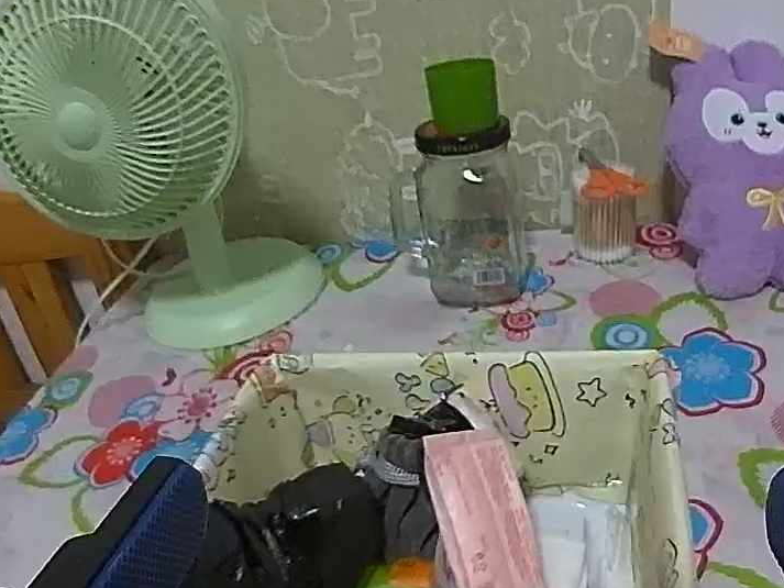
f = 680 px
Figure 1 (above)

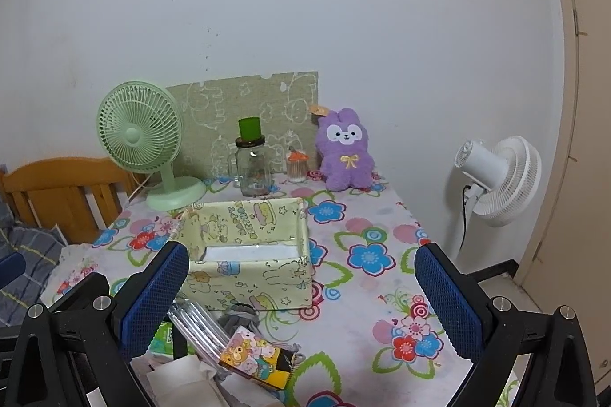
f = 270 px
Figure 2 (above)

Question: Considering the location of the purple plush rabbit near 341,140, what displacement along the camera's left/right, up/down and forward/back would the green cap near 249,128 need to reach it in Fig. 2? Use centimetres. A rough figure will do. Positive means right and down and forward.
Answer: [+22, +2, +5]

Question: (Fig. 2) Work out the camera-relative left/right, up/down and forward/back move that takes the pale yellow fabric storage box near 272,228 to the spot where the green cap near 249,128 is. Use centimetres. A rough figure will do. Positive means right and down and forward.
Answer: [-7, -19, +17]

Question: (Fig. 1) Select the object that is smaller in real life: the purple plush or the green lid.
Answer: green lid

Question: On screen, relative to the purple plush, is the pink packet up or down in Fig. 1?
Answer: down

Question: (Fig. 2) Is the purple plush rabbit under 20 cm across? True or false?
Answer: true

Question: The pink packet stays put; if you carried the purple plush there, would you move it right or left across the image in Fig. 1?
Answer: left

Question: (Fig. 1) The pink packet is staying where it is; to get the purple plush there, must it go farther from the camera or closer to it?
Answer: closer

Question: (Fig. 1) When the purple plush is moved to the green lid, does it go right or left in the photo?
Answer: left

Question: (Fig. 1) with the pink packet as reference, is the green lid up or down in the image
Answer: up

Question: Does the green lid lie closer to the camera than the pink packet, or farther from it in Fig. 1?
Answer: farther

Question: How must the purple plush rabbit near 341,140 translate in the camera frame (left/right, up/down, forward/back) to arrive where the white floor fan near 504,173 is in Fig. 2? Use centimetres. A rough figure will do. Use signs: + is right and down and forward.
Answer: [+48, +9, -4]

